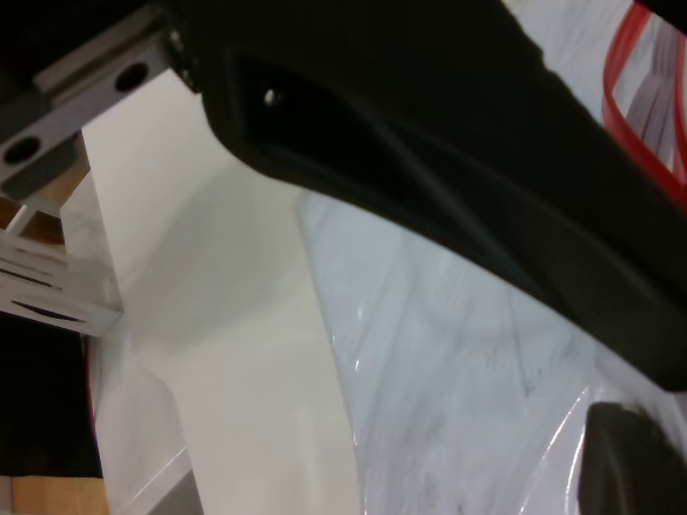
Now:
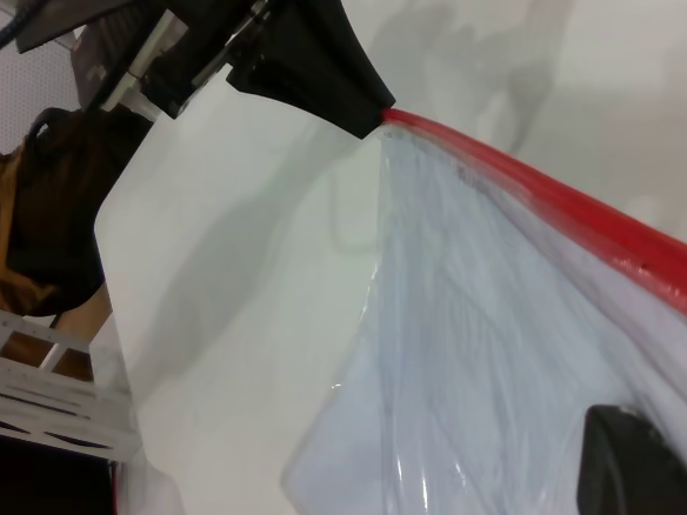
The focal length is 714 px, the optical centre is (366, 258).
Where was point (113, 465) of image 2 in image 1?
[85, 338]
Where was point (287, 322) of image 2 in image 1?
[311, 221]
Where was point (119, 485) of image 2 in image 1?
[91, 358]
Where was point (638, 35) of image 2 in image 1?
out of view
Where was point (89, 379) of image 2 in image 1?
[60, 244]
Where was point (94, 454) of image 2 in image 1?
[65, 326]
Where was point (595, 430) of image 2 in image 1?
on the gripper
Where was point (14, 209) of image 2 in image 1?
out of view
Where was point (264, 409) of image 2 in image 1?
[279, 320]
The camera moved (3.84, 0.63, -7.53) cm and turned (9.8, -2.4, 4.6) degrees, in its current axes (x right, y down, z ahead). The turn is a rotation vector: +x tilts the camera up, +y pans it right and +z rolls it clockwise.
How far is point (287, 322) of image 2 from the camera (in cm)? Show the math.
Match in image 1: (311, 221)
Lens distortion: small
With the camera's turn undone = (311, 221) rotated by (-9.8, 2.4, -4.6) degrees = (343, 347)
Shift in x = 343 - 287 = 56 px
Pixels from centre = 343 - 366 = -23 px
Depth = (focal length · move right - pixels from centre · move ahead) / shift = (714 · 3.84 - (-23) · (-7.53)) / 56 = (2741.76 - 173.19) / 56 = 2568.57 / 56 = 45.9 cm
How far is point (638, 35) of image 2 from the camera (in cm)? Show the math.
Match in image 1: out of view, so can't triangulate
Estimated depth ≈ 34.0 cm
